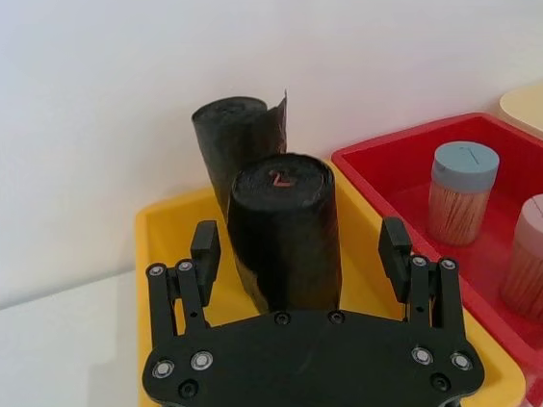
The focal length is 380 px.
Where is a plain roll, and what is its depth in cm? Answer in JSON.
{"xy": [233, 131], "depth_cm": 22.6}
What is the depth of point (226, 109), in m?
0.245
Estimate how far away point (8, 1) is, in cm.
24.0
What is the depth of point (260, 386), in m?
0.096
